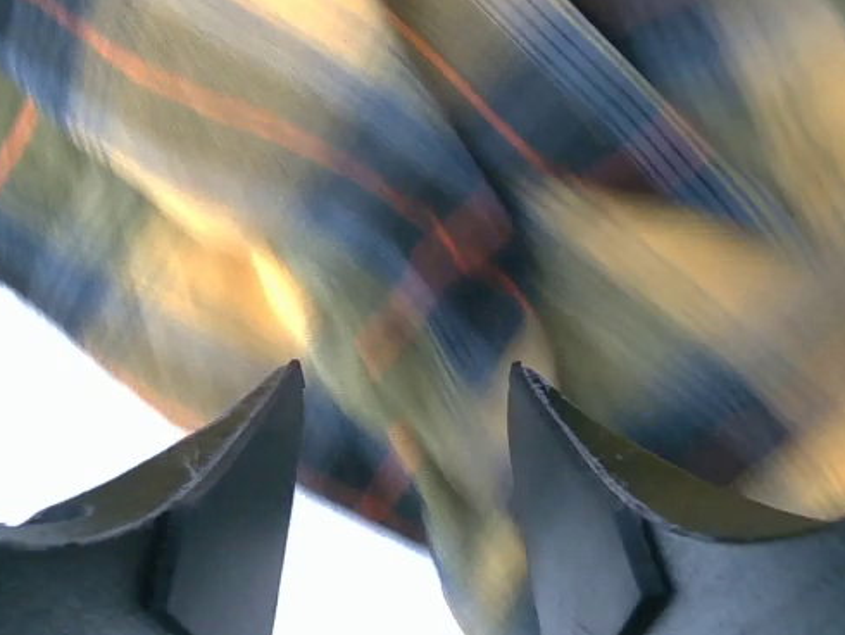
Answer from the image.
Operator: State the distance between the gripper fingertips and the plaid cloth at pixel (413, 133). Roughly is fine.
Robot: 5 centimeters
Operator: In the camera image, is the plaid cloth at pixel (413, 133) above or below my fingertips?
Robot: above
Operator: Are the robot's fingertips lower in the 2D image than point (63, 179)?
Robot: yes
